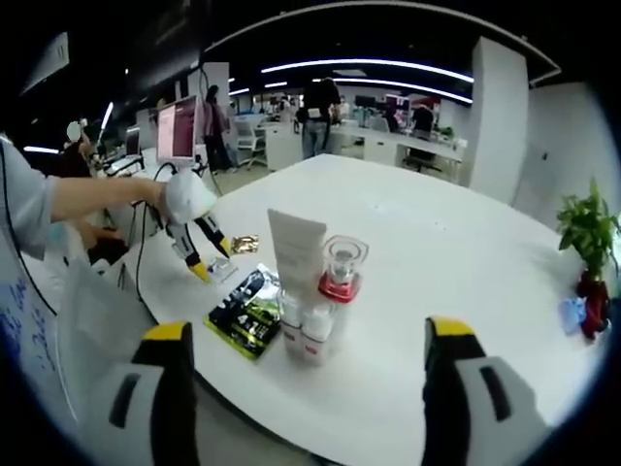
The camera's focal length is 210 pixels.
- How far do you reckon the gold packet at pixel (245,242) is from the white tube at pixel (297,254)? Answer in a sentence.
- The distance from the gold packet at pixel (245,242) to the white tube at pixel (297,254) is 0.293 meters.
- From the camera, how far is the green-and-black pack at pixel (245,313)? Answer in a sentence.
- The green-and-black pack at pixel (245,313) is at a depth of 0.291 meters.
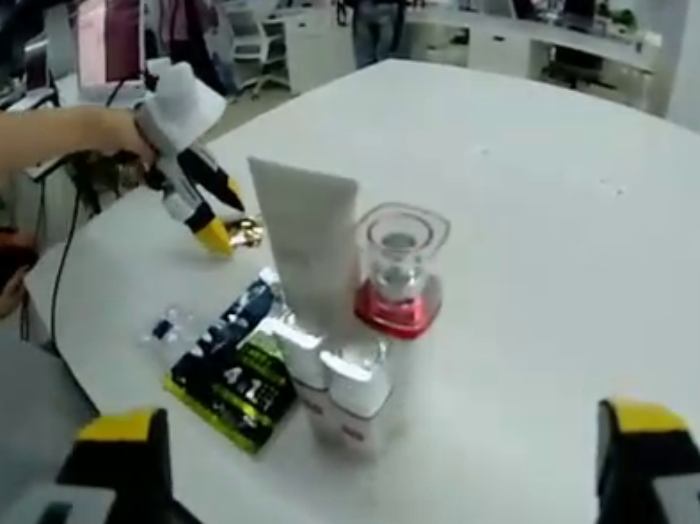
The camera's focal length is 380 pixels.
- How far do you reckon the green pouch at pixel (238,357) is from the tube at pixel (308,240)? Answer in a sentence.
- The distance from the green pouch at pixel (238,357) to the tube at pixel (308,240) is 0.174 meters.
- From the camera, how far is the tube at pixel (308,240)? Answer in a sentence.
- The tube at pixel (308,240) is at a depth of 0.174 meters.
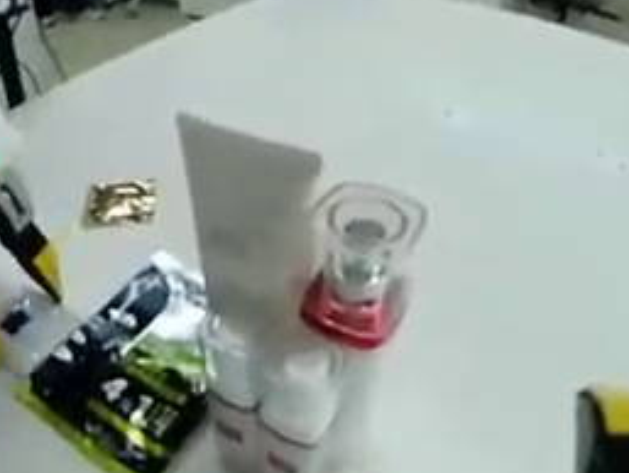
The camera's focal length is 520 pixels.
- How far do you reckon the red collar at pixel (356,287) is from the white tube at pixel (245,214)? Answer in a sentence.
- The distance from the red collar at pixel (356,287) to the white tube at pixel (245,214) is 0.049 meters.
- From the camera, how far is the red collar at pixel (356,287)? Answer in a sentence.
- The red collar at pixel (356,287) is at a depth of 0.191 meters.
